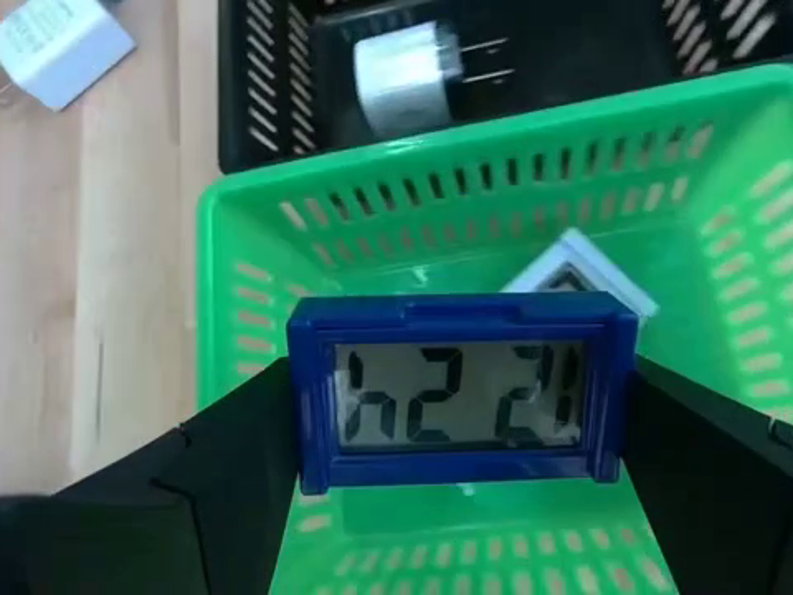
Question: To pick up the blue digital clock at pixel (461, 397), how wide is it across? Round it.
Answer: 3 centimetres

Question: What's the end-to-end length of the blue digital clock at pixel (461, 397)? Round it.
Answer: 6 centimetres

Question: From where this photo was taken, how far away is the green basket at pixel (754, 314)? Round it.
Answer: 15 centimetres

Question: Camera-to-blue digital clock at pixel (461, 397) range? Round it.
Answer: 10 centimetres

